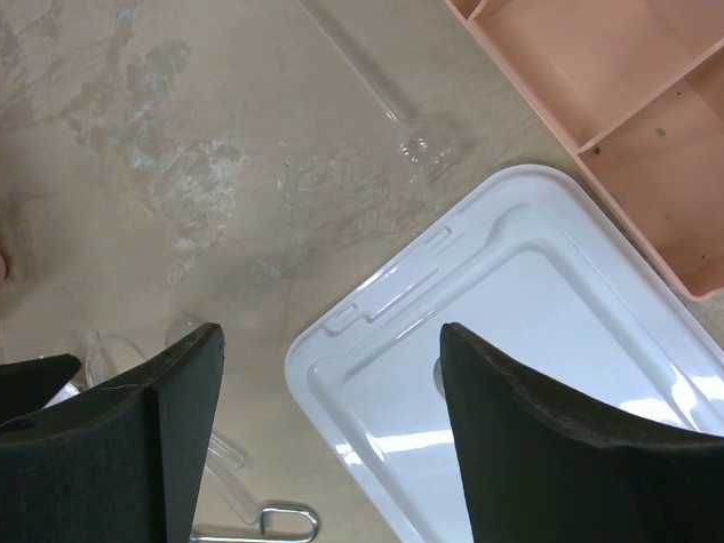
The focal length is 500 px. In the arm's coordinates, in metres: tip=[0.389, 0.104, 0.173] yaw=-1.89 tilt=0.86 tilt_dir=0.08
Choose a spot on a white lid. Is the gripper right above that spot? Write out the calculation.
White lid: at (524, 268)
Going straight down, the gripper lands at: (436, 280)
Error right in the image ≈ 0.047 m
Error up in the image ≈ 0.009 m
Image right, in the arm's axes = (cos(yaw), sin(yaw)) = (cos(-1.89), sin(-1.89)) = (-0.314, -0.949)
Image up, in the arm's axes = (-sin(yaw), cos(yaw)) = (0.949, -0.314)
Move = error right · image right + error up · image up = 0.047 · (-0.314, -0.949) + 0.009 · (0.949, -0.314) = (-0.006, -0.047) m
Target = tip + move = (0.389, 0.104) + (-0.006, -0.047) = (0.383, 0.057) m
Distance to move = √((-0.006)² + (-0.047)²) = 0.047 m
Lined up (within 0.02 m)? 0.047 ≥ 0.02, so no
